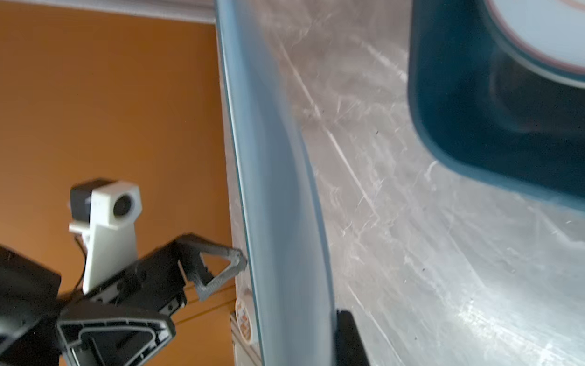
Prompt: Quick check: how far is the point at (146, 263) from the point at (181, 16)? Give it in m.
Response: My estimate is 0.574 meters.

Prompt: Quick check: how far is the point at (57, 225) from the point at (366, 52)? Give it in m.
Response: My estimate is 0.666 meters.

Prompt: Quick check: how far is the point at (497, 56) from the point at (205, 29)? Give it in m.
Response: My estimate is 0.677 meters.

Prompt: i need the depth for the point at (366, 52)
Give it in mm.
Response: 329 millimeters or so.

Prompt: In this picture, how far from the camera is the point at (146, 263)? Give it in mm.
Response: Looks like 319 millimeters.

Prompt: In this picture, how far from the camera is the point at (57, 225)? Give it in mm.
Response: It's 668 millimeters away.

